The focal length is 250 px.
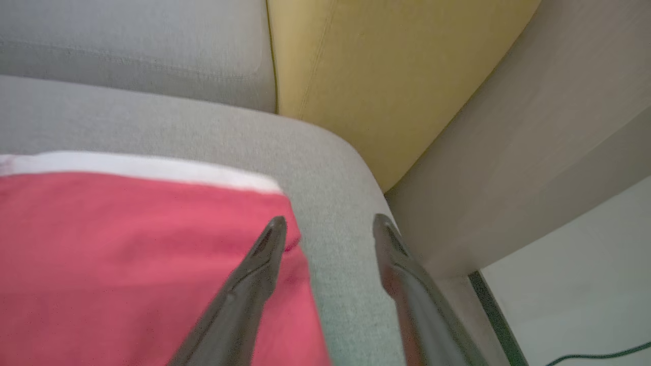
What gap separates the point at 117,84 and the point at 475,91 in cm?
56.4

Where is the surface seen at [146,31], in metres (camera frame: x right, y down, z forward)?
(-0.263, -0.252, 0.355)

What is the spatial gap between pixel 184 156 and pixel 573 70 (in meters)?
0.482

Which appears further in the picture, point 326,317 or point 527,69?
point 527,69

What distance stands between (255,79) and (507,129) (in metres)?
0.420

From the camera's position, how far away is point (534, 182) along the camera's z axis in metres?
0.364

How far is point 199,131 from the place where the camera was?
24.7 centimetres

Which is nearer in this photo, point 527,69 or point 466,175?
point 527,69

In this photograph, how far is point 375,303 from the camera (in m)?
0.194

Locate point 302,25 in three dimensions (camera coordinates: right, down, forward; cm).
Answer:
(-3.3, -26.0, 36.3)

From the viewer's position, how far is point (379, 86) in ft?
1.215

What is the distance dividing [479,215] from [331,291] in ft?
1.237

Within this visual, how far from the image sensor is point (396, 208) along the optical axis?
2.083 ft

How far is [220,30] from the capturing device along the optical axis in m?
0.432

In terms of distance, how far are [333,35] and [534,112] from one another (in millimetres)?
313

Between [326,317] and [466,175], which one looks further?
[466,175]

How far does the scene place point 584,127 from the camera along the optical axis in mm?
306

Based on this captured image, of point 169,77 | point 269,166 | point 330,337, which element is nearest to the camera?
point 330,337

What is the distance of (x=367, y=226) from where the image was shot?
0.807 feet

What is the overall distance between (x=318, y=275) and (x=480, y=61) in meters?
0.399

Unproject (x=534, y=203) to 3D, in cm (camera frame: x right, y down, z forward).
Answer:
(32.9, 0.0, 38.6)

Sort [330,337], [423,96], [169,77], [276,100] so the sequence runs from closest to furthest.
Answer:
[330,337]
[169,77]
[423,96]
[276,100]

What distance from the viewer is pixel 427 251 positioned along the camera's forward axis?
21.71 inches
